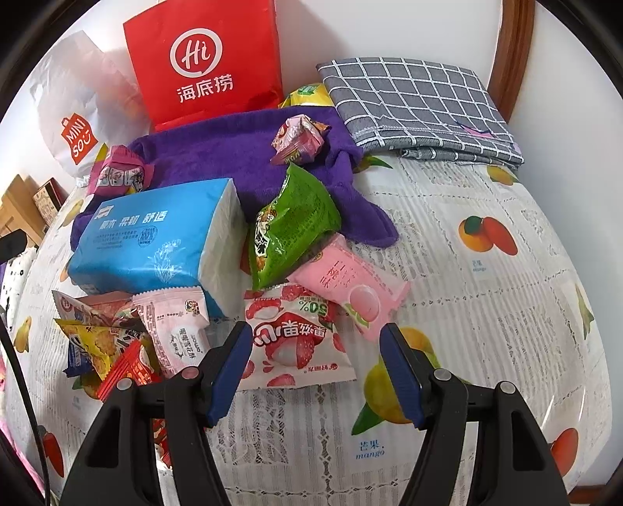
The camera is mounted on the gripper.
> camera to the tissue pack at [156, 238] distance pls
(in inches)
around 5.0 in
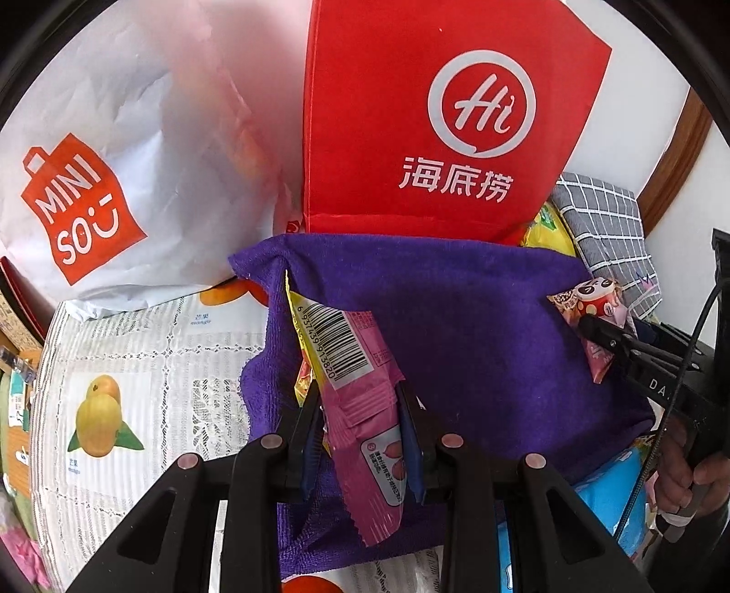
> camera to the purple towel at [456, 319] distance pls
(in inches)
around 8.5 in
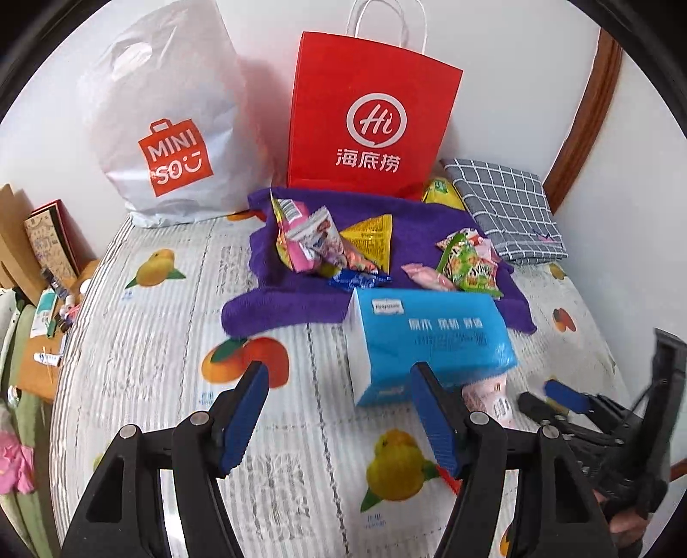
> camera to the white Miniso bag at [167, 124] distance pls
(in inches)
around 8.2 in
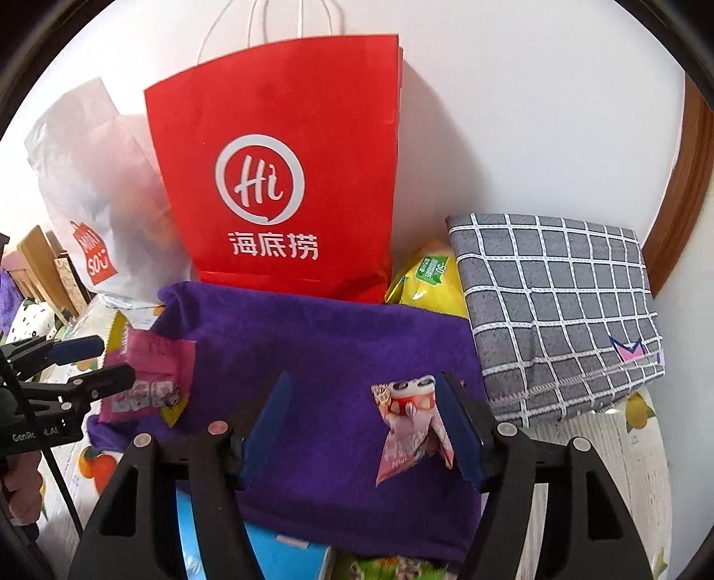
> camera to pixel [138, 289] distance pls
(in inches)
around 10.6 in
